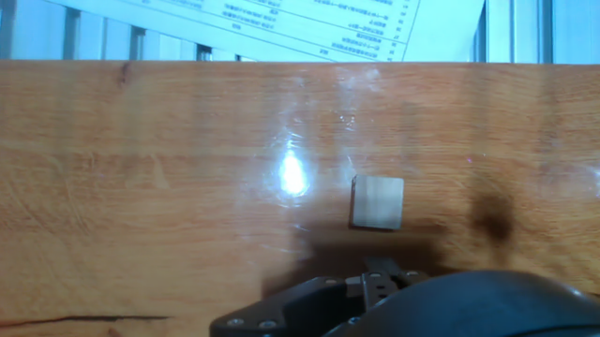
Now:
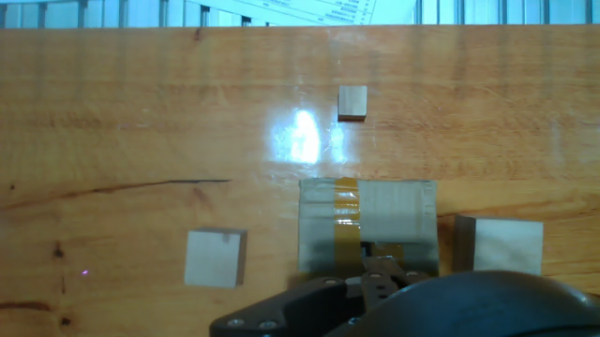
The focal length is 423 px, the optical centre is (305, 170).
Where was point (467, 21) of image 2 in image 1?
[558, 58]
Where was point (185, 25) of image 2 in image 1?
[104, 58]
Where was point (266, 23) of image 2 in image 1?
[236, 57]
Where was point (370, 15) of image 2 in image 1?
[404, 46]
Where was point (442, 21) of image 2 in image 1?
[518, 58]
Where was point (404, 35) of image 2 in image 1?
[459, 78]
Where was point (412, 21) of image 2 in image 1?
[471, 57]
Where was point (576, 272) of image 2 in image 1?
out of view
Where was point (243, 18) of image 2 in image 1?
[199, 47]
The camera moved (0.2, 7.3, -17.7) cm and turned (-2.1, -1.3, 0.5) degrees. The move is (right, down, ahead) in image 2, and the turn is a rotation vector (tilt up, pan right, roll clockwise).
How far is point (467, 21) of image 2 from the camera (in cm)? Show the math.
Same point in image 1: (558, 58)
Lens distortion: small
Corrected for the turn = (558, 58) rotated by (2.1, 1.3, -0.5) degrees = (573, 37)
Shift in x = 573 − 467 = 106 px
Pixels from centre = 573 − 305 = 268 px
Depth = (focal length × move right − pixels from centre × move ahead) / shift = (423 × 0.2 − 268 × (-17.7)) / 106 = (84.6 − (-4743.6)) / 106 = 4828.2 / 106 = 45.5 cm
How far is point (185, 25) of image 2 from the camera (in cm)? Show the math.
Same point in image 1: (104, 58)
Lens distortion: small
Corrected for the turn = (104, 58) rotated by (2.1, 1.3, -0.5) degrees = (113, 44)
Shift in x = 113 − 185 = -72 px
Pixels from centre = 113 − 305 = -192 px
Depth = (focal length × move right − pixels from centre × move ahead) / shift = (423 × 0.2 − (-192) × (-17.7)) / (-72) = (84.6 − 3398.4) / (-72) = -3313.8 / (-72) = 46.0 cm
